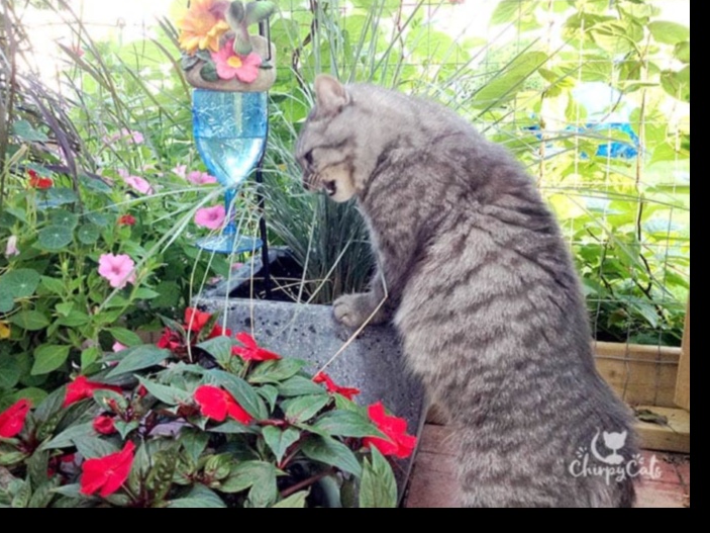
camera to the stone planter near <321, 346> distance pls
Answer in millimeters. About 894 mm
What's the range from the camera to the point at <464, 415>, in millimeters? About 862 mm
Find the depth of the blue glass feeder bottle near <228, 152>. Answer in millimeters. About 939 mm
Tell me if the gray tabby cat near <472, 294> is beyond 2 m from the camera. No
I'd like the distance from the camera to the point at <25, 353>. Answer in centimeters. About 87.3 cm
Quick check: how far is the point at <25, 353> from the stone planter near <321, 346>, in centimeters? About 26.5 cm
